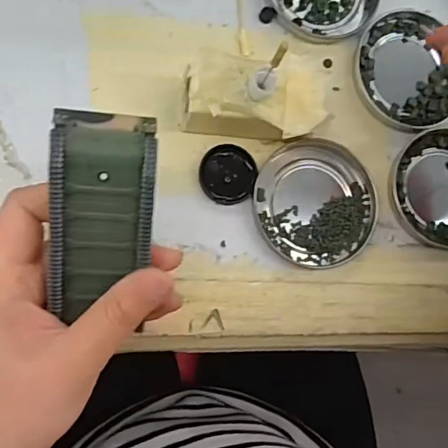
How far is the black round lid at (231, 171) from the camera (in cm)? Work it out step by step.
Edge pixels: (228, 143), (228, 205)
True size ≈ 3.8 cm
Apparent size = 205 - 143 = 62 px
Focal length ≈ 490 px
Distance from the camera = focal length * true size / apparent size = 490 * 3.8 / 62 = 30.0 cm
